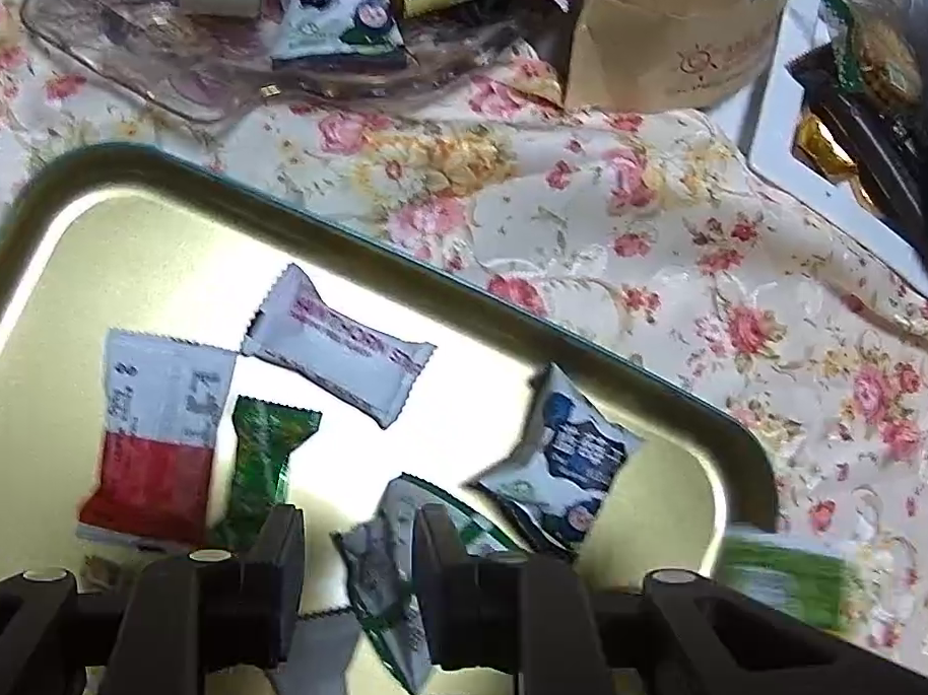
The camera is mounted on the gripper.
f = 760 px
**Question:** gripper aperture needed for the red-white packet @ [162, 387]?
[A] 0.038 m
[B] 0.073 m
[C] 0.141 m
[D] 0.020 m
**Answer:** [A]

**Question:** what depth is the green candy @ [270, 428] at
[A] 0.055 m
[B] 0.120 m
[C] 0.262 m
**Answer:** [C]

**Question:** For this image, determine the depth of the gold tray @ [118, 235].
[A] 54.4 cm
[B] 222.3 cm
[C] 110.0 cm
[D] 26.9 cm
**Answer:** [D]

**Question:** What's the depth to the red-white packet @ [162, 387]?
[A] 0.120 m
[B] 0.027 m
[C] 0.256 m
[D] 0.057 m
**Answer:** [C]

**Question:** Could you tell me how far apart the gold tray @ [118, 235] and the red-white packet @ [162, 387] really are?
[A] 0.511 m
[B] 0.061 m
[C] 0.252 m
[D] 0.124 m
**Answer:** [B]

